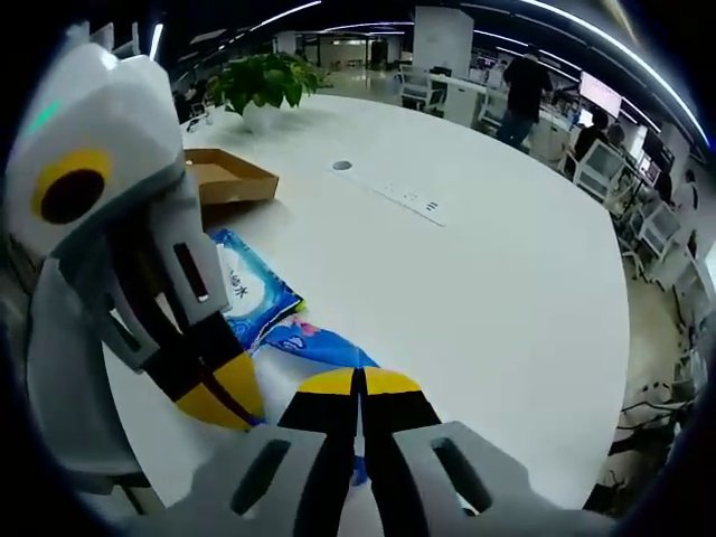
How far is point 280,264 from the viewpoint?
303 mm

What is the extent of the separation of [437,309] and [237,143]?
0.742 meters

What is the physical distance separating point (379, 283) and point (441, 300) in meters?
0.077

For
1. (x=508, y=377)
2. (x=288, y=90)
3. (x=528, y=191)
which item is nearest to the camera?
(x=508, y=377)

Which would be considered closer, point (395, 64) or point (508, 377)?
point (508, 377)

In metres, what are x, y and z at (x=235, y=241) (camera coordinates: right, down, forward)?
(-0.160, -0.031, 0.276)

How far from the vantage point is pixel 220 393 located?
0.088 meters

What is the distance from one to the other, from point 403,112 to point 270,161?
599mm

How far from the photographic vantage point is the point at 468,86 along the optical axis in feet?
6.511

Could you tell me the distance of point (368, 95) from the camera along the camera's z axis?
3895 millimetres

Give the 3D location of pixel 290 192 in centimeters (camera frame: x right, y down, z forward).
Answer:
(-12.6, -13.3, 41.0)

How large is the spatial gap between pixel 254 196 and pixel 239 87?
1.597 ft

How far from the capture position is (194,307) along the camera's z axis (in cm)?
8.1

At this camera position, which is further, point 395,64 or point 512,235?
point 395,64

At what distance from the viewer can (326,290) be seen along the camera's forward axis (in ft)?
0.912

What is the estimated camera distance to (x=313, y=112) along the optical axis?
0.790 metres

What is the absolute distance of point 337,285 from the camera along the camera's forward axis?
281mm
